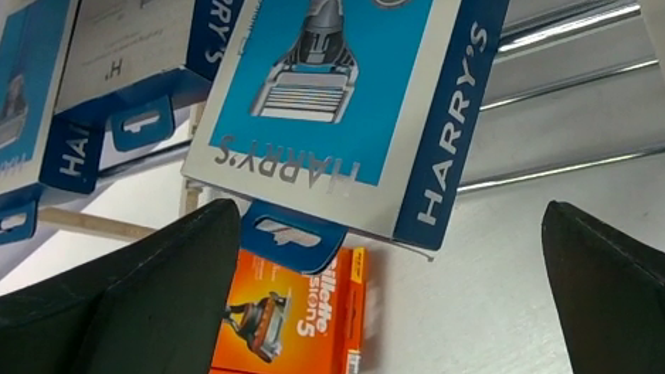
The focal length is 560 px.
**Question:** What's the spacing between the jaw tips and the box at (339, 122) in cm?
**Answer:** That's about 6.0 centimetres.

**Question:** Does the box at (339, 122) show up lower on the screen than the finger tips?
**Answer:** No.

